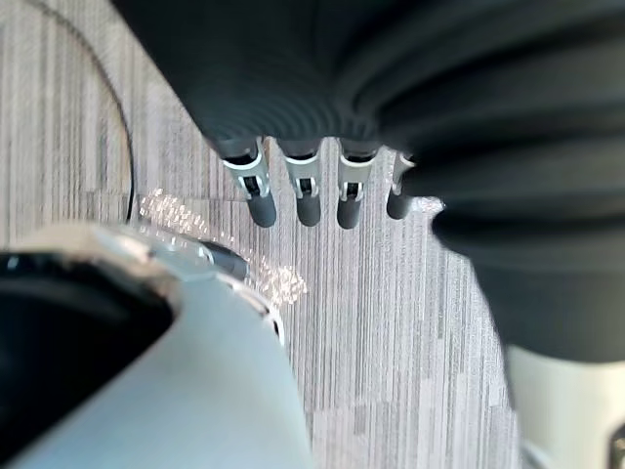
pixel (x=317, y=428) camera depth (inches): 26.3
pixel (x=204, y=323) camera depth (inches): 6.6
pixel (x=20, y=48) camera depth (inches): 18.0
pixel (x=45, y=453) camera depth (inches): 3.0
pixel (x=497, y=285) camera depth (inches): 2.6
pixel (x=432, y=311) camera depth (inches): 28.3
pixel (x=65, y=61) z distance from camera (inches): 18.8
